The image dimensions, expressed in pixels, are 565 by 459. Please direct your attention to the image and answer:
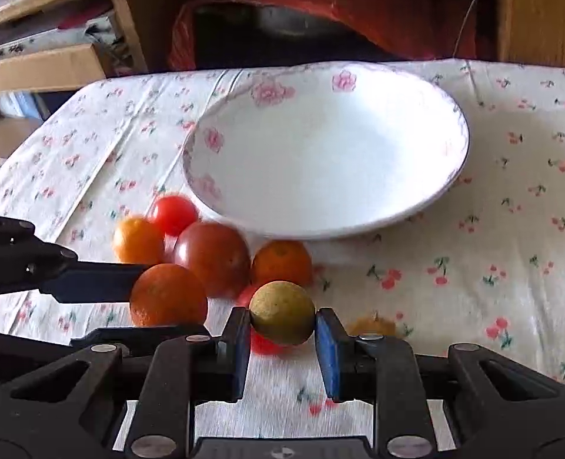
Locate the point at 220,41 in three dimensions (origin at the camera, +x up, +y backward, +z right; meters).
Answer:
(0.223, -0.480, -0.074)

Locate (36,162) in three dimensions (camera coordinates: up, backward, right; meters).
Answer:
(0.060, -0.354, -0.228)

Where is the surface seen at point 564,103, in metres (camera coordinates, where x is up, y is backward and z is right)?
(0.098, -0.282, 0.223)

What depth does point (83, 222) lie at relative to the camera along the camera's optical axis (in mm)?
289

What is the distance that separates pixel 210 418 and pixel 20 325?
0.464 feet

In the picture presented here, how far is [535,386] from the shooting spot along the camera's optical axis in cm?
6.8

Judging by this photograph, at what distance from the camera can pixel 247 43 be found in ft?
1.588

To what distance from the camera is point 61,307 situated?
238 millimetres

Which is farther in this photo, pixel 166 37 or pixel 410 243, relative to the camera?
pixel 166 37

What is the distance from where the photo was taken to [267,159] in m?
0.293

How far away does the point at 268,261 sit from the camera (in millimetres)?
215

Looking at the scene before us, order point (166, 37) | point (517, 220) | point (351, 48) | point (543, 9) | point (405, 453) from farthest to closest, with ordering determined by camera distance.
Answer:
point (166, 37) > point (351, 48) > point (543, 9) > point (517, 220) > point (405, 453)

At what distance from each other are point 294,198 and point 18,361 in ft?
0.628

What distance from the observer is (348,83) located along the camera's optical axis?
1.045 ft

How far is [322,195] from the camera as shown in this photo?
0.862 ft

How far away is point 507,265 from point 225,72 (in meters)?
0.304

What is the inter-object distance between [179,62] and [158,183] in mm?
231

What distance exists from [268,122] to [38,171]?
212 millimetres

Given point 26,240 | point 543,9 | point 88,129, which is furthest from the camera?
point 88,129

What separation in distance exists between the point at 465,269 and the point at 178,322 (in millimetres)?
144

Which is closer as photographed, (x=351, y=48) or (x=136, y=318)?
(x=136, y=318)

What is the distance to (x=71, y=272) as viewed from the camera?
0.166 metres
